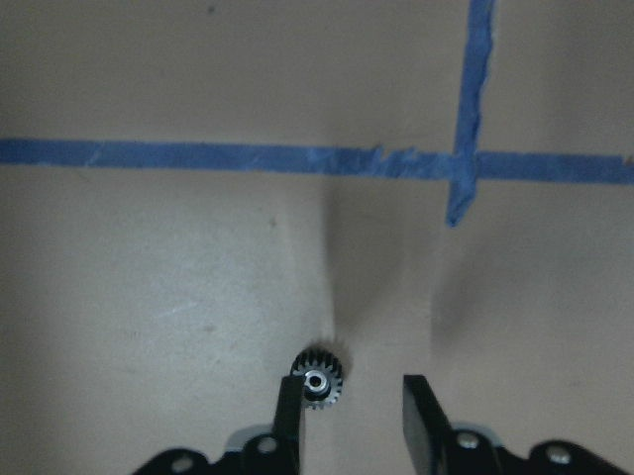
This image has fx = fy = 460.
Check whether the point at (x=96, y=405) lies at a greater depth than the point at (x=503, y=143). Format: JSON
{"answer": true}

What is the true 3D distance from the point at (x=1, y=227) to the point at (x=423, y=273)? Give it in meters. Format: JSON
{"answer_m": 0.172}

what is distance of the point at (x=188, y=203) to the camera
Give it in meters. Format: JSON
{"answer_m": 0.180}

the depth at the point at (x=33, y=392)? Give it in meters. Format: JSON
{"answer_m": 0.205}

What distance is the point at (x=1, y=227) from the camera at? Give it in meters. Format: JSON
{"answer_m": 0.188}

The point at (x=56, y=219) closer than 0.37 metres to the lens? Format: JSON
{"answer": true}

